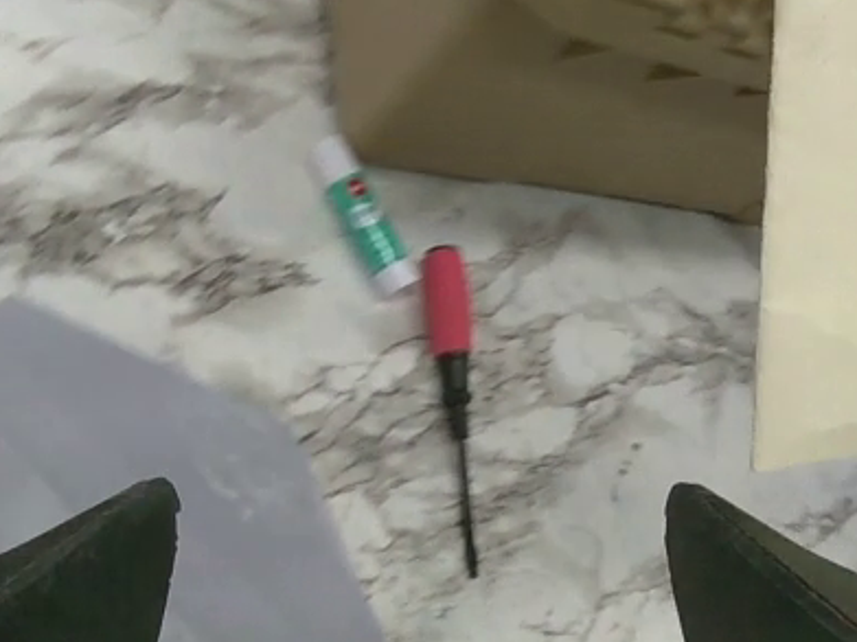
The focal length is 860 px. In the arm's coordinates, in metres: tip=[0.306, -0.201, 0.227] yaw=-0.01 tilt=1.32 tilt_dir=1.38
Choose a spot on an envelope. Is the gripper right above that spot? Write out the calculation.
Envelope: pixel (25, 417)
Spot straight below the gripper: (115, 629)
Gap right in the image: about -0.044 m
Gap up in the image: about 0.073 m
Image right, in the arm's axes = (cos(yaw), sin(yaw)) = (cos(-0.01), sin(-0.01)) = (1.000, -0.010)
Image up, in the arm's axes = (-sin(yaw), cos(yaw)) = (0.010, 1.000)
Move = gap right * image right + gap up * image up = -0.044 * (1.000, -0.010) + 0.073 * (0.010, 1.000) = (-0.043, 0.073) m
Goal = tip + move = (0.306, -0.201) + (-0.043, 0.073) = (0.263, -0.128) m
Length of the move = sqrt((-0.043)^2 + 0.073^2) = 0.085 m
Lined up (within 0.02 m)? 0.085 >= 0.02, so no
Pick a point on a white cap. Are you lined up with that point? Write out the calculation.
White cap: pixel (332, 158)
Spot straight below the gripper: (115, 629)
Gap right in the image: about 0.065 m
Gap up in the image: about 0.225 m
Image right, in the arm's axes = (cos(yaw), sin(yaw)) = (cos(-0.01), sin(-0.01)) = (1.000, -0.010)
Image up, in the arm's axes = (-sin(yaw), cos(yaw)) = (0.010, 1.000)
Move = gap right * image right + gap up * image up = 0.065 * (1.000, -0.010) + 0.225 * (0.010, 1.000) = (0.067, 0.224) m
Goal = tip + move = (0.306, -0.201) + (0.067, 0.224) = (0.373, 0.023) m
Length of the move = sqrt(0.067^2 + 0.224^2) = 0.234 m
Lined up (within 0.02 m)? 0.234 >= 0.02, so no
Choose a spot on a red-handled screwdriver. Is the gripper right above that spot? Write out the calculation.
Red-handled screwdriver: pixel (443, 272)
Spot straight below the gripper: (115, 629)
Gap right in the image: about 0.126 m
Gap up in the image: about 0.178 m
Image right, in the arm's axes = (cos(yaw), sin(yaw)) = (cos(-0.01), sin(-0.01)) = (1.000, -0.010)
Image up, in the arm's axes = (-sin(yaw), cos(yaw)) = (0.010, 1.000)
Move = gap right * image right + gap up * image up = 0.126 * (1.000, -0.010) + 0.178 * (0.010, 1.000) = (0.128, 0.177) m
Goal = tip + move = (0.306, -0.201) + (0.128, 0.177) = (0.434, -0.024) m
Length of the move = sqrt(0.128^2 + 0.177^2) = 0.218 m
Lined up (within 0.02 m)? 0.218 >= 0.02, so no
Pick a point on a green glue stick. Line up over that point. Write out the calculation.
Green glue stick: pixel (375, 242)
Spot straight below the gripper: (115, 629)
Gap right in the image: about 0.090 m
Gap up in the image: about 0.186 m
Image right, in the arm's axes = (cos(yaw), sin(yaw)) = (cos(-0.01), sin(-0.01)) = (1.000, -0.010)
Image up, in the arm's axes = (-sin(yaw), cos(yaw)) = (0.010, 1.000)
Move = gap right * image right + gap up * image up = 0.090 * (1.000, -0.010) + 0.186 * (0.010, 1.000) = (0.092, 0.185) m
Goal = tip + move = (0.306, -0.201) + (0.092, 0.185) = (0.398, -0.016) m
Length of the move = sqrt(0.092^2 + 0.185^2) = 0.207 m
Lined up before moving (within 0.02 m)? 0.207 >= 0.02, so no
